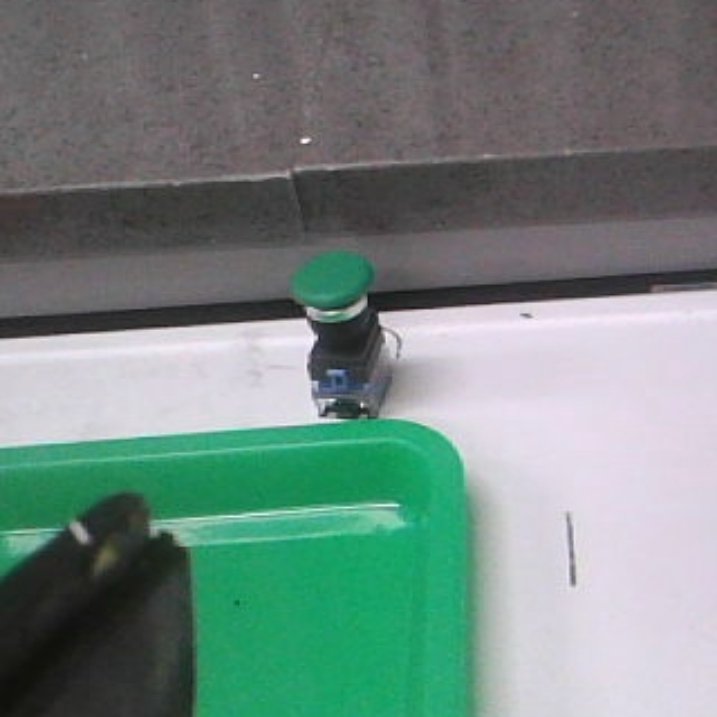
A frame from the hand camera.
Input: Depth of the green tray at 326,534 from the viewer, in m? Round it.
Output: 0.47
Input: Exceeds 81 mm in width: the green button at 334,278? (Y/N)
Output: N
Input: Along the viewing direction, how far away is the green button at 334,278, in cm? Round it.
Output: 49
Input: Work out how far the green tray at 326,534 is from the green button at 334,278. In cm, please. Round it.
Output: 11
